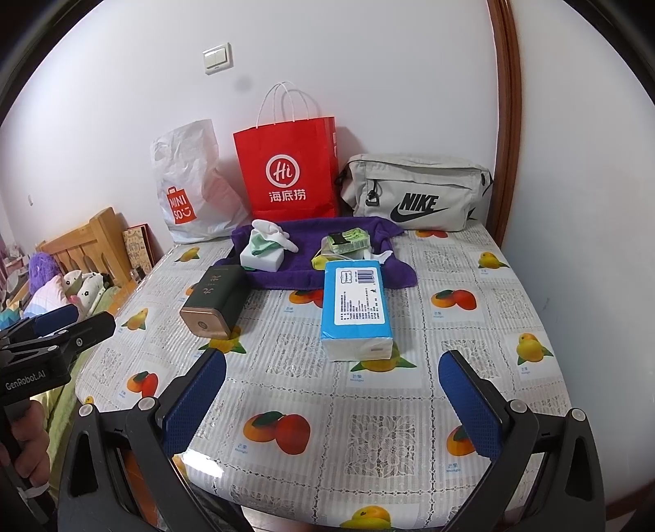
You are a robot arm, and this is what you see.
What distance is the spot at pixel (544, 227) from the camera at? 456 millimetres
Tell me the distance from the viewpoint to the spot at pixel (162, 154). 463 millimetres
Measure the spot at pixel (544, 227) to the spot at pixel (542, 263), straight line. 92 millimetres
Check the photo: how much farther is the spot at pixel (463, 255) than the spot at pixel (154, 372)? 184 millimetres
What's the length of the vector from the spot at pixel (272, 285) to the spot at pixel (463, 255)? 406 millimetres
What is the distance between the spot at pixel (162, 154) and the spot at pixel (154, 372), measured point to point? 499 millimetres
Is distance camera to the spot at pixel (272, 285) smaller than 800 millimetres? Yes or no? Yes
